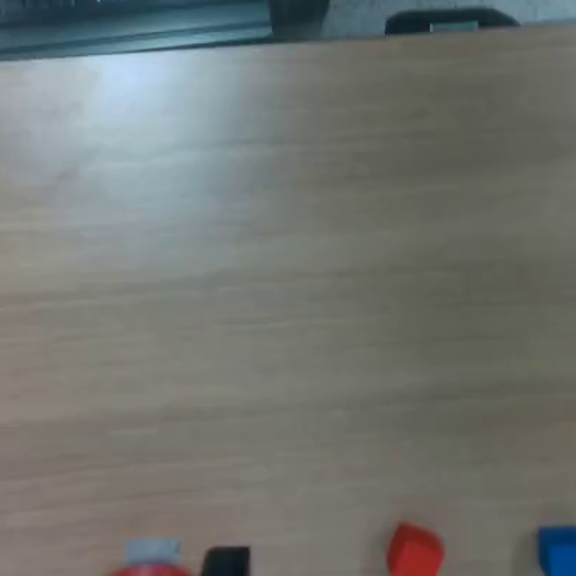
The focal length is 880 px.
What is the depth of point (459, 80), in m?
0.512
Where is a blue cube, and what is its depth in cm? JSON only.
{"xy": [566, 552], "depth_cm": 52.9}
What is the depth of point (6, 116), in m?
0.506
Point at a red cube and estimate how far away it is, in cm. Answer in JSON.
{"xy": [414, 553], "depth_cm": 52.4}
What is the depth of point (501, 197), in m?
0.522
